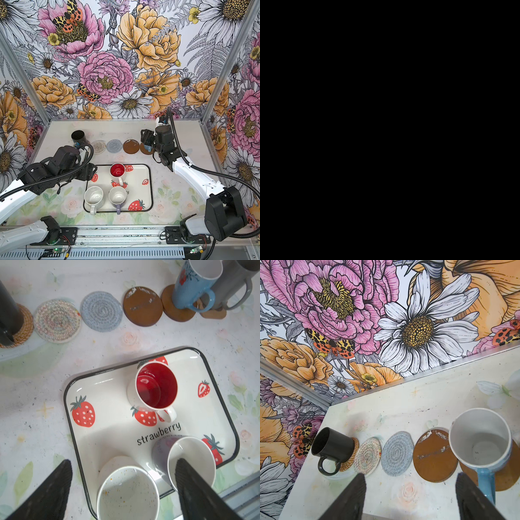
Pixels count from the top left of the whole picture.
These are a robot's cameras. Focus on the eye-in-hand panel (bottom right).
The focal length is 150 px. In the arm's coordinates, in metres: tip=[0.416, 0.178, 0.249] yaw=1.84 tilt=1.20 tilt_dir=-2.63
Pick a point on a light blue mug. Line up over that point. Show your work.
Light blue mug: at (480, 438)
Where the gripper would land: (478, 504)
Error right in the picture: about 0.036 m
Error up in the picture: about 0.097 m
Picture right, in the arm's axes = (cos(yaw), sin(yaw)) = (cos(1.84), sin(1.84)) = (-0.266, 0.964)
Picture up, in the arm's axes = (-sin(yaw), cos(yaw)) = (-0.964, -0.266)
Move = error right * picture right + error up * picture up = 0.036 * (-0.266, 0.964) + 0.097 * (-0.964, -0.266) = (-0.103, 0.009) m
Goal = tip + move = (0.416, 0.178) + (-0.103, 0.009) = (0.313, 0.187) m
Distance to move = sqrt((-0.103)^2 + 0.009^2) = 0.103 m
Lined up before moving (within 0.02 m)? 0.103 >= 0.02, so no
